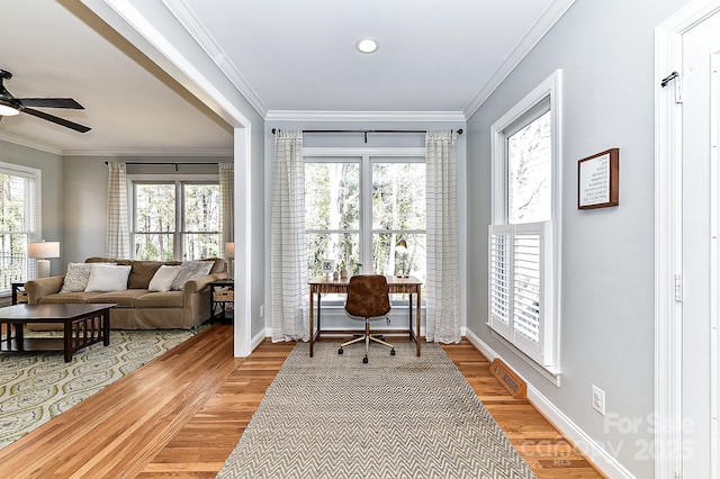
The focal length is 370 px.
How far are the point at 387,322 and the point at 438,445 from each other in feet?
7.66

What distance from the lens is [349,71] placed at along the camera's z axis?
319 centimetres

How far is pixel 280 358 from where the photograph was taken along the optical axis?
3697 mm

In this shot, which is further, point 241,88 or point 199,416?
point 241,88

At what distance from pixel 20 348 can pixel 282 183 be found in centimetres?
302

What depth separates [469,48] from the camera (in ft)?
9.27

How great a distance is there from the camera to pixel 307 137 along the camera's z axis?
14.5 feet

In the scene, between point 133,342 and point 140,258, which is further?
point 140,258

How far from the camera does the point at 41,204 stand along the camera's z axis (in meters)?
5.92

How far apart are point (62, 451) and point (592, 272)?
310 cm

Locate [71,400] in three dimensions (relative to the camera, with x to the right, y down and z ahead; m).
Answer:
(-2.12, 1.18, 2.73)

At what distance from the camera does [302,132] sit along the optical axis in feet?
14.0

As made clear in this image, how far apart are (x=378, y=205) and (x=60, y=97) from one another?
3634mm

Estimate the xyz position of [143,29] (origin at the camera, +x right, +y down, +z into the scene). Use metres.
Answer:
(-1.15, -1.12, 1.98)

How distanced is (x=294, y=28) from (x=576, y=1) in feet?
5.70

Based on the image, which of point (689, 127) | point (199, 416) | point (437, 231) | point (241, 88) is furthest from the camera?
point (437, 231)

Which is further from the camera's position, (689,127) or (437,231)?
(437,231)

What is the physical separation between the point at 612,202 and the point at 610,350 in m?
0.73

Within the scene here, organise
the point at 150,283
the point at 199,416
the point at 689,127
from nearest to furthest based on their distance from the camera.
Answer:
the point at 689,127 → the point at 199,416 → the point at 150,283

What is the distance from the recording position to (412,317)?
172 inches

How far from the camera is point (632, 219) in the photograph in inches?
66.2

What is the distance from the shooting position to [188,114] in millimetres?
4449

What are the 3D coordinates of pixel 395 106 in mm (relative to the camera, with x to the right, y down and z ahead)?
(384, -1444, 4035)
